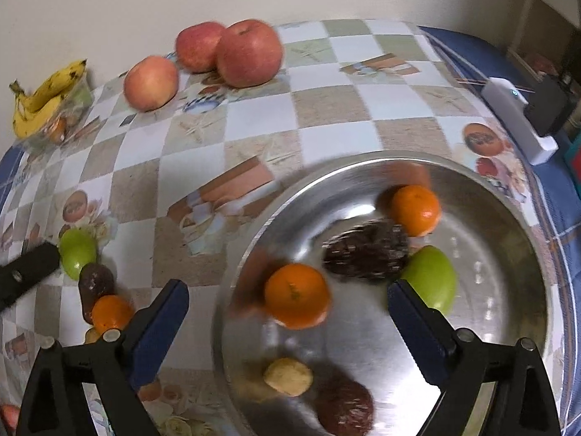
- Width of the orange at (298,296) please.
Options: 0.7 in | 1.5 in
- 1.5 in
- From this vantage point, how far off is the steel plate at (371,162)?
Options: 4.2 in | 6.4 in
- 6.4 in
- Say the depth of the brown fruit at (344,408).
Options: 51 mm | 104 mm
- 104 mm
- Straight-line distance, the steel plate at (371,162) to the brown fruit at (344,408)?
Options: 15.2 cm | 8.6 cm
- 15.2 cm
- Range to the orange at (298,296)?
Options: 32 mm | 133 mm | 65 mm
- 133 mm
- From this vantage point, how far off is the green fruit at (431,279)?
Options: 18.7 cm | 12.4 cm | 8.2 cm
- 12.4 cm
